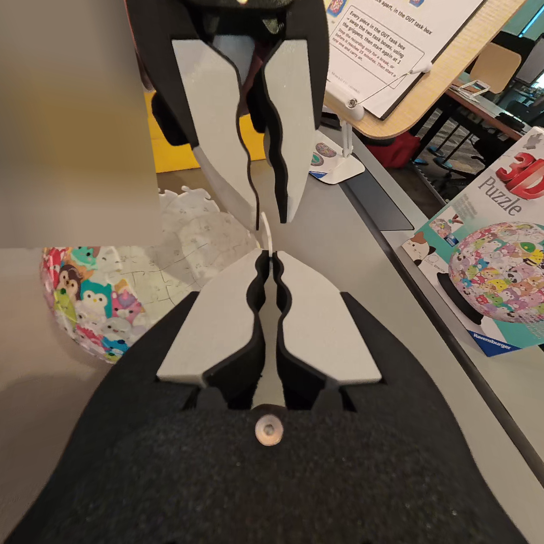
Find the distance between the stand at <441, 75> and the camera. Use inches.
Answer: 11.0
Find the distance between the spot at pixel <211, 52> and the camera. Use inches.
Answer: 4.1
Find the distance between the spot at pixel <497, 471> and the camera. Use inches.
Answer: 8.6
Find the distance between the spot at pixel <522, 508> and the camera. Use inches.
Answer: 8.1
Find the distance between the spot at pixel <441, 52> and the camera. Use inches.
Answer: 10.9
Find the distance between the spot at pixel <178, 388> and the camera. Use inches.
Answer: 2.4
